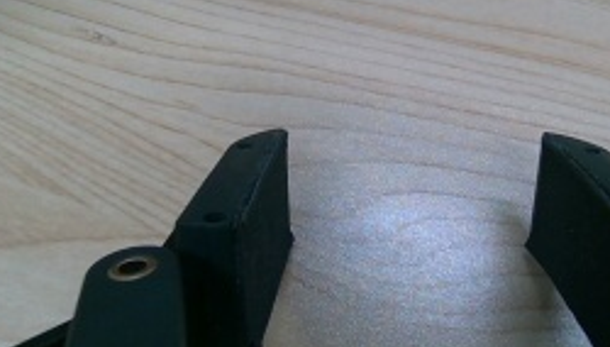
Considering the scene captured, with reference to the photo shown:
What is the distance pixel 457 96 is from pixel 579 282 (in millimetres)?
61

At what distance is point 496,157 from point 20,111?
0.11 m

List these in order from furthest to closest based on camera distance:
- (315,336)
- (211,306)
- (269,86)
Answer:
(269,86)
(315,336)
(211,306)

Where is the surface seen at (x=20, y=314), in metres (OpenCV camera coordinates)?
(-0.054, 0.026, 0.110)

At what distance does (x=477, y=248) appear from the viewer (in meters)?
0.11

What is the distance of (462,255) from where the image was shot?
0.11 meters

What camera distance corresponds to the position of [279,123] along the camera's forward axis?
125mm

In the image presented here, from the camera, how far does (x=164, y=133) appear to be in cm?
12.6

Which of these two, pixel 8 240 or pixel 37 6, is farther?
pixel 37 6

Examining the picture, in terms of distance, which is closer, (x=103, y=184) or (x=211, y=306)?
(x=211, y=306)

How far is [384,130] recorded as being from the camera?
122 millimetres

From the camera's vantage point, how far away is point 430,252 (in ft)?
0.35

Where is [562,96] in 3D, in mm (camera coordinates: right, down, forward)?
(63, -19, 122)

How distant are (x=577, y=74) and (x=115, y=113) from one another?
0.11 m

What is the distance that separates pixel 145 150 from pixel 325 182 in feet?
0.14

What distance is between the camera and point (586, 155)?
78mm

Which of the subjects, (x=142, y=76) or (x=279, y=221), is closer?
(x=279, y=221)

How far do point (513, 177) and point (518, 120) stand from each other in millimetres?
15

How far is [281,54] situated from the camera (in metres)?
0.13

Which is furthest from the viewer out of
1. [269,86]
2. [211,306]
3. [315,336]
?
[269,86]

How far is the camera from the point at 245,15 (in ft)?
0.46

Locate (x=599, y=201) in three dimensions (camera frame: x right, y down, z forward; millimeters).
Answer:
(40, 4, 68)

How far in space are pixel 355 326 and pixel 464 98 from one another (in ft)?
0.19
